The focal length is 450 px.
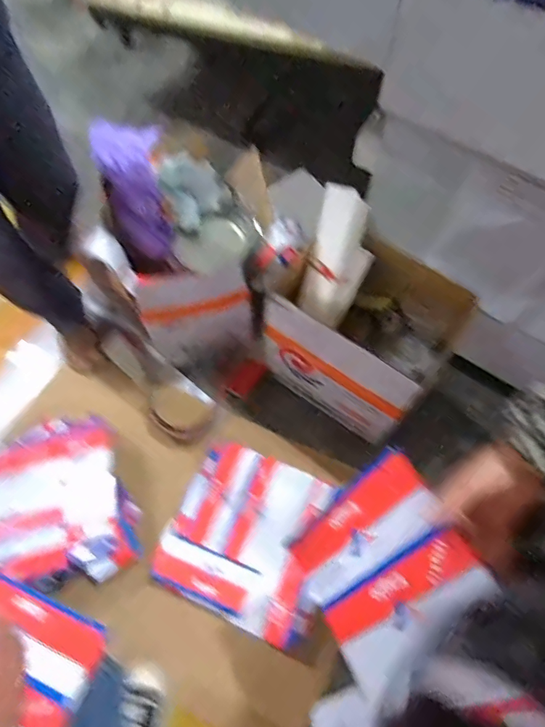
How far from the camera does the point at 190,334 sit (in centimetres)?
119.8

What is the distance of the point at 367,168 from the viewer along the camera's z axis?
823mm

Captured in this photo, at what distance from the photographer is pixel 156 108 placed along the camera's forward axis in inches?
70.25

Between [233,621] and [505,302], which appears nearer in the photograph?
[505,302]

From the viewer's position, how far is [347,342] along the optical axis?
0.854 m

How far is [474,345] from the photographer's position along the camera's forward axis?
99.7cm

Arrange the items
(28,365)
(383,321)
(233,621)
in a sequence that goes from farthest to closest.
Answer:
(28,365) → (383,321) → (233,621)

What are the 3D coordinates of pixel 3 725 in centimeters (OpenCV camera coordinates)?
(-29.9, 40.2, 49.6)

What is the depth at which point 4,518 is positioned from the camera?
0.970m

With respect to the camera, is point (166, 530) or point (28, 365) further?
point (28, 365)

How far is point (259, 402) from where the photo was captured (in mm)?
1268

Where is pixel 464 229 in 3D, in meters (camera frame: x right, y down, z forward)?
(0.349, -0.244, 0.812)

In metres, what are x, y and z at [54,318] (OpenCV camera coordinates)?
(-0.568, -0.117, 1.164)

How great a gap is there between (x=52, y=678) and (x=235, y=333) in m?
0.807

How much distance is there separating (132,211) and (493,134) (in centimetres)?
73.9

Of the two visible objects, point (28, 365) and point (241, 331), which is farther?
point (28, 365)

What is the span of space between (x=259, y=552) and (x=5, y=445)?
0.689 meters

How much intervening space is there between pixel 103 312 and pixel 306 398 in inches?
23.43

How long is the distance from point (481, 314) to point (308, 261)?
0.381 m

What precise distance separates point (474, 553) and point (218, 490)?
2.352 ft

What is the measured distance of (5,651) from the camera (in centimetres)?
53.7

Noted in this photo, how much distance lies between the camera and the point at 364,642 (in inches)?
20.66

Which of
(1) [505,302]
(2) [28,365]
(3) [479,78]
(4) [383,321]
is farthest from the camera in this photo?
(2) [28,365]
